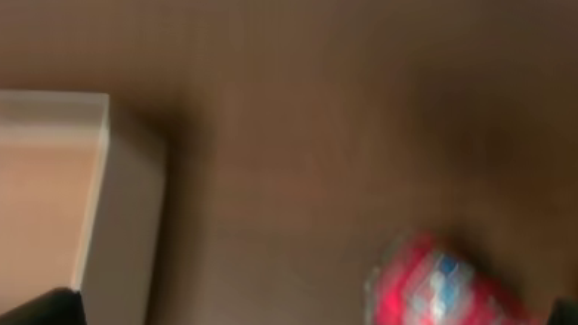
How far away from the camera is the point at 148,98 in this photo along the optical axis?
406mm

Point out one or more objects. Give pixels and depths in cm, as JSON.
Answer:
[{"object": "red toy truck", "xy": [453, 324], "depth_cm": 27.8}]

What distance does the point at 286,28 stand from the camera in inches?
15.97

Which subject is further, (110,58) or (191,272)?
(110,58)

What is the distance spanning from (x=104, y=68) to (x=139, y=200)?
0.144 m

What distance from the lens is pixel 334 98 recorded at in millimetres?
383

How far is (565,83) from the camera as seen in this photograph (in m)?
0.360

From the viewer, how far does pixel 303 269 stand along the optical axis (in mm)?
350

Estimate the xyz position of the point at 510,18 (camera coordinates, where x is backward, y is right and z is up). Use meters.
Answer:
(-0.381, 0.181, 0.117)

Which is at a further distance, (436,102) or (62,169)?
(62,169)

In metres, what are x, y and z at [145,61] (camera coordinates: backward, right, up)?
(-0.416, -0.123, 0.087)

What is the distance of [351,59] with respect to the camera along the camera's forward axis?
1.279 ft

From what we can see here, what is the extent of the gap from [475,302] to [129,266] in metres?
0.222

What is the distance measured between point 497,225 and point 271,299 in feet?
0.561

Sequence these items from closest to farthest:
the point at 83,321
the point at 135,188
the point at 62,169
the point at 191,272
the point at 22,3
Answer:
the point at 83,321 < the point at 135,188 < the point at 191,272 < the point at 62,169 < the point at 22,3

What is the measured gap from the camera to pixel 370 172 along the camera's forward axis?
0.363 meters

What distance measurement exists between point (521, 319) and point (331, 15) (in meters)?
0.271

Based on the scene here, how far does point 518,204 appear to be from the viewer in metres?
0.340
